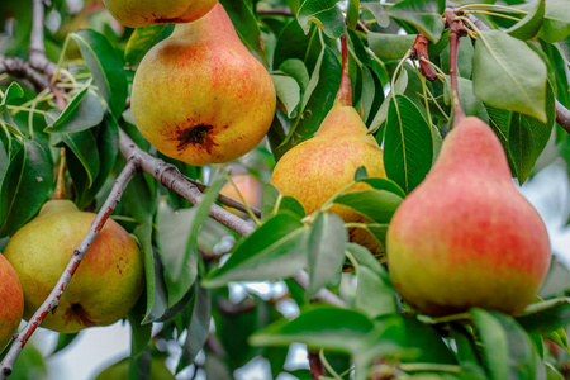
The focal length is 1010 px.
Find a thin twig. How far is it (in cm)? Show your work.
Position in the image: (195, 198)
Edge pixels: (119, 132), (345, 307)
Size in pixels = √((345 - 119)² + (307 - 132)²) = 286 px
Real size ≈ 15.6 cm
Distance = focal length × real size / size in pixels = 1010 × 15.6 / 286 = 55.1 cm
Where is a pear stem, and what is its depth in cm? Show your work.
Position in the image: (454, 50)
Edge pixels: (451, 10), (456, 124)
Size in pixels = √((456 - 451)² + (124 - 10)²) = 114 px
Real size ≈ 5.5 cm
Distance = focal length × real size / size in pixels = 1010 × 5.5 / 114 = 48.7 cm
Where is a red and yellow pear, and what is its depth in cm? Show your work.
Position in the image: (468, 228)
Edge pixels: (452, 33), (468, 307)
Size in pixels = √((468 - 452)² + (307 - 33)²) = 274 px
Real size ≈ 10.5 cm
Distance = focal length × real size / size in pixels = 1010 × 10.5 / 274 = 38.7 cm
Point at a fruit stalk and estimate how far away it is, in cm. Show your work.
Position in the image: (345, 76)
Edge pixels: (345, 33), (345, 104)
Size in pixels = 104 - 33 = 71 px
Real size ≈ 3.8 cm
Distance = focal length × real size / size in pixels = 1010 × 3.8 / 71 = 54.1 cm
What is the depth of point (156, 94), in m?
0.52
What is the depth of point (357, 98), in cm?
59.1
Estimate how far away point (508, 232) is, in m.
0.38
